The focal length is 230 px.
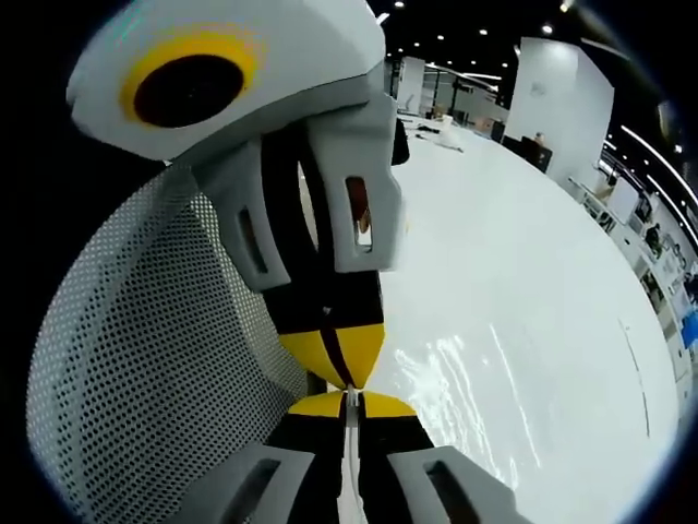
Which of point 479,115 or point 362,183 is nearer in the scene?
point 362,183

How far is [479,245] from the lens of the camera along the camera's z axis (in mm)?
307

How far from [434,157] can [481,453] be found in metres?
0.687

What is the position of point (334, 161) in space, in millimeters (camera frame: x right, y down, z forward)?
(-5, -39, 68)

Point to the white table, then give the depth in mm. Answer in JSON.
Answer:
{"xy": [545, 273], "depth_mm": 282}

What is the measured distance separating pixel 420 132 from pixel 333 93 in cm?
98.4

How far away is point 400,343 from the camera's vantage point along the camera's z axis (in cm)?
19.9

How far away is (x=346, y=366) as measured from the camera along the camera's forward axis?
0.108 m

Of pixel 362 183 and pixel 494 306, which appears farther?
pixel 494 306

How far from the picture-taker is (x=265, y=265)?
8.9cm

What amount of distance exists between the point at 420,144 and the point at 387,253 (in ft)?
2.554

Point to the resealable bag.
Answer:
[350, 459]

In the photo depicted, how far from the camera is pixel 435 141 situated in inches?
28.29

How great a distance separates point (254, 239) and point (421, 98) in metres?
6.328

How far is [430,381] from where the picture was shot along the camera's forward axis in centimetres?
17.6

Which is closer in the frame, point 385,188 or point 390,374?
point 385,188

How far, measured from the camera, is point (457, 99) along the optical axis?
12.454ft

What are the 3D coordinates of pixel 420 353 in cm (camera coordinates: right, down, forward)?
(6.4, 6.6, 19.4)

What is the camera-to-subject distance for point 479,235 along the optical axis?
1.066 ft
